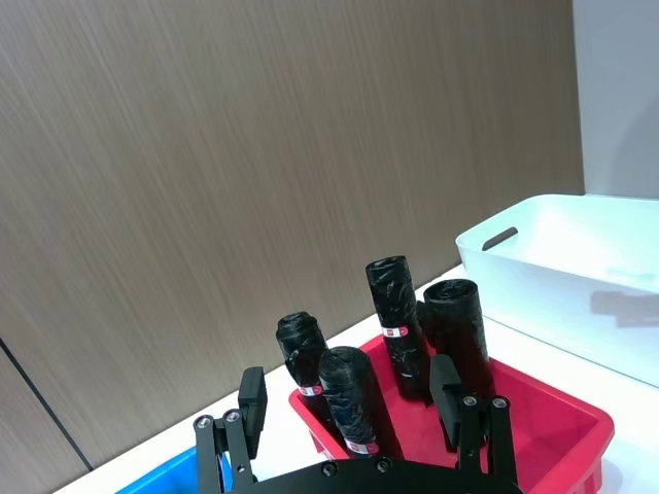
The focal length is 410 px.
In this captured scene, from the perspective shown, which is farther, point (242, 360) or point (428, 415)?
point (242, 360)

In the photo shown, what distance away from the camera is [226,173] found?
0.53 metres

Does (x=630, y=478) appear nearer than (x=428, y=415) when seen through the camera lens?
Yes

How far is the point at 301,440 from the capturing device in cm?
46.6

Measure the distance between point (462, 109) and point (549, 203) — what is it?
208 millimetres

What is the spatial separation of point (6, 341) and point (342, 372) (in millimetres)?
405

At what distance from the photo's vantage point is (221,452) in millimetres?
150

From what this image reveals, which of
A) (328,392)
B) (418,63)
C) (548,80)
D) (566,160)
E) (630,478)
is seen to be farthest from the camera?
(566,160)

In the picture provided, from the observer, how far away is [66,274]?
0.47 meters

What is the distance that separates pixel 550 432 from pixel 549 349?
157 mm

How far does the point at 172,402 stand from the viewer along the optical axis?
0.55 m

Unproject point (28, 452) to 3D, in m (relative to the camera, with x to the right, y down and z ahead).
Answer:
(-0.360, 0.251, 0.478)

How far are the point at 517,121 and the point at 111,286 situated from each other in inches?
28.04

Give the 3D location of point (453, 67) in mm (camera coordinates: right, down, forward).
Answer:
(199, -282, 654)

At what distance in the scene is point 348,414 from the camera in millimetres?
295

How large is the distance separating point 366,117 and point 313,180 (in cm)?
12.5

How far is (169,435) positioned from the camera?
1.761 ft

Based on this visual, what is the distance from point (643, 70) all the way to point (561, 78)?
0.410ft

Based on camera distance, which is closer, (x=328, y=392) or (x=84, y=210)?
(x=328, y=392)

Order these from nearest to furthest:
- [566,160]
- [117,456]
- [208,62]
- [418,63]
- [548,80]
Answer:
[208,62] < [117,456] < [418,63] < [548,80] < [566,160]

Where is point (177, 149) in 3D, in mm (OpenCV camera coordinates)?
(-188, -112, 494)

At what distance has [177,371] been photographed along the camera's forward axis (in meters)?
0.54

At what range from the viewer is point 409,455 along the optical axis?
1.312 feet
